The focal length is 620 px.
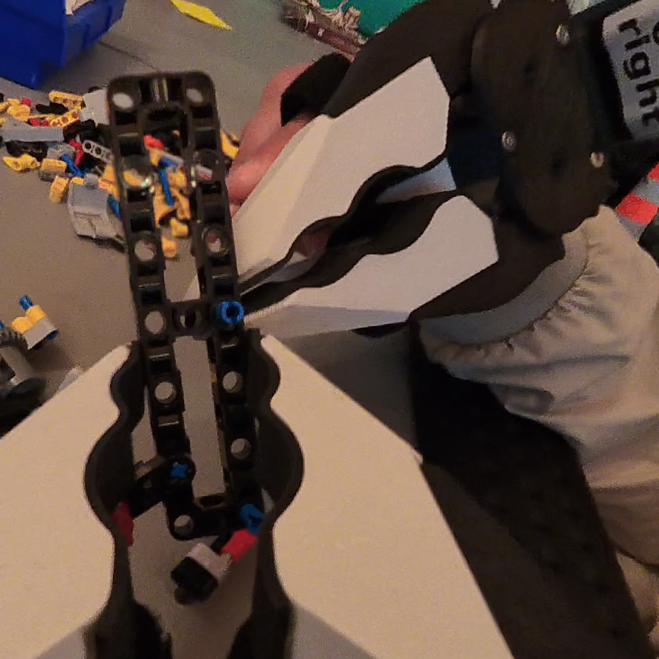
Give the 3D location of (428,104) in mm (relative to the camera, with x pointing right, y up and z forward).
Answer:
(24, 61, 191)

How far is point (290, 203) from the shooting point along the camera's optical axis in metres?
0.161

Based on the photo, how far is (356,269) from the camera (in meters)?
0.174

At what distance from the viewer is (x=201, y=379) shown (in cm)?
30.1

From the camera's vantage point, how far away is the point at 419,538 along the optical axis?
8.3cm

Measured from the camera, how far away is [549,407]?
0.370 metres

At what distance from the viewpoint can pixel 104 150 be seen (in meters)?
0.401

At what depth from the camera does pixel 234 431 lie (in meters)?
0.140

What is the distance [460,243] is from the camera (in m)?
0.198
